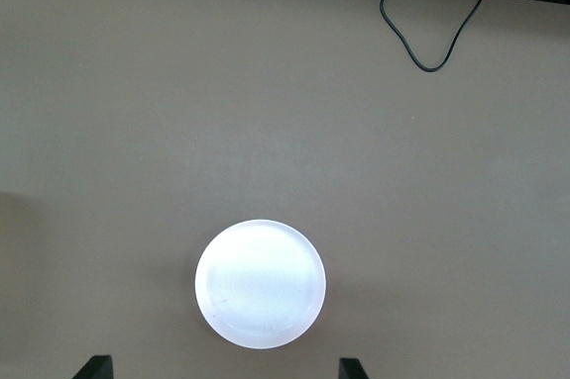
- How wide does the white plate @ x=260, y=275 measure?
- 7.2 in.
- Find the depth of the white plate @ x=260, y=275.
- 21.7 in.
